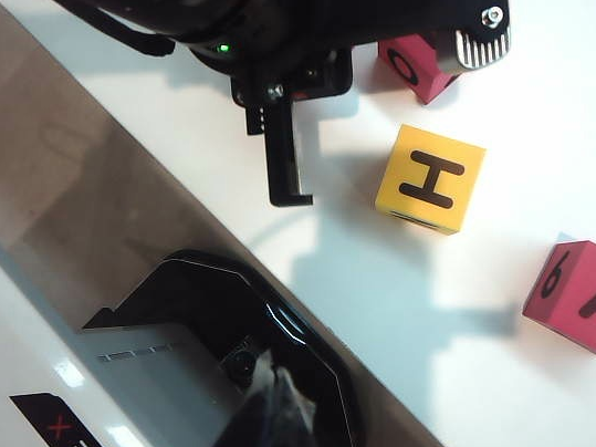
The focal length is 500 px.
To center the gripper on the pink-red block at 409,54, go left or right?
Right.
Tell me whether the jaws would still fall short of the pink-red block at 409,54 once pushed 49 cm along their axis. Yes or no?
No.
